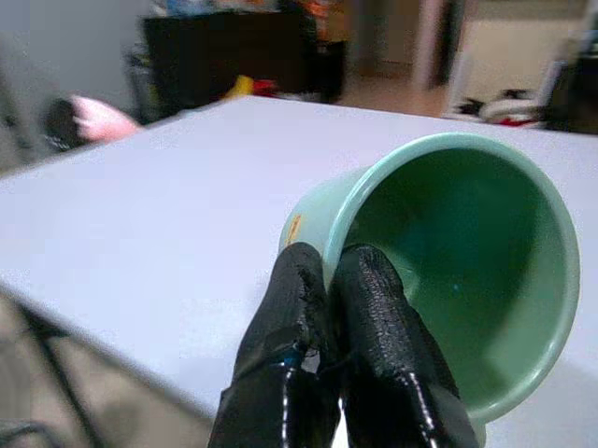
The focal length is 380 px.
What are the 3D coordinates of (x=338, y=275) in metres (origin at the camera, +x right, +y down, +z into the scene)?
(0.009, 0.012, 0.082)

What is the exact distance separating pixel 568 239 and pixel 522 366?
37 millimetres

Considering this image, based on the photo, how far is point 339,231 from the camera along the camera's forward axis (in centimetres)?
8.7

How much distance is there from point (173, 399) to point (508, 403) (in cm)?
19.3

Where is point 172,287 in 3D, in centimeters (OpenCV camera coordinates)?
(-10.3, 5.4, 30.8)

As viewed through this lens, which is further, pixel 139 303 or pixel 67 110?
pixel 67 110

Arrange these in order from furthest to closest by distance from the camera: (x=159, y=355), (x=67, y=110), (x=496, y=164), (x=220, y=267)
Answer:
(x=67, y=110) → (x=220, y=267) → (x=159, y=355) → (x=496, y=164)

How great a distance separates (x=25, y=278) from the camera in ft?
1.043

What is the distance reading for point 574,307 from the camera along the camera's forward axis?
0.102 meters

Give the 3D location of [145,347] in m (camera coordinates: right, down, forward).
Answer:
(-0.104, 0.086, 0.255)

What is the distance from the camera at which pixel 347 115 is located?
79.4cm

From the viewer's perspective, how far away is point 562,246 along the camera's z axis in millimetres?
100

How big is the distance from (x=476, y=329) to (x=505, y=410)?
0.094 ft

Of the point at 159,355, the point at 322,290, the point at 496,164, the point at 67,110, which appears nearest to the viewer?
the point at 322,290

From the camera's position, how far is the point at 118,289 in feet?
1.003

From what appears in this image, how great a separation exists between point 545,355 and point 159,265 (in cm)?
29.8

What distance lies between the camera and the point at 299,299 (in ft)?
0.220

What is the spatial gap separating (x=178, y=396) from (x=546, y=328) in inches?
7.85

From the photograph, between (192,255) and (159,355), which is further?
(192,255)

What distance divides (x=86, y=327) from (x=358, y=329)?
0.884ft

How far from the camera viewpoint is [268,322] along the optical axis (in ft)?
0.213

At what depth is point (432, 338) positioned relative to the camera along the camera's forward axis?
65mm

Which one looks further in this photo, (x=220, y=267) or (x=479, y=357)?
(x=220, y=267)
